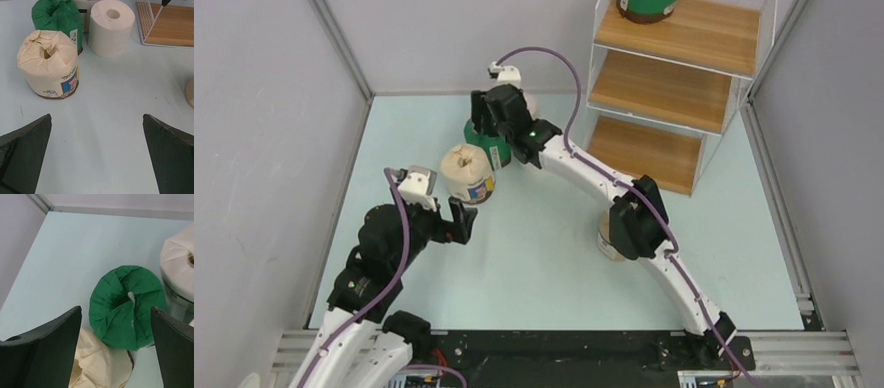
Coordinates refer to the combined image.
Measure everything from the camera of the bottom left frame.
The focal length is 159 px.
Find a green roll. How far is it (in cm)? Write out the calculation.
Pixel: (125, 307)
Edges: (112, 347), (141, 266)
Size in pixels = √((141 - 112)² + (347 - 266)²) = 86 px
Physical size ≈ 11.1 cm
Distance from the camera = focal length × physical size / size in pixels = 159 × 11.1 / 86 = 20.5 cm
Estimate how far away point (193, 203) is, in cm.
32.7
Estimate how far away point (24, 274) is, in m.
0.451
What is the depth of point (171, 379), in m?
0.092
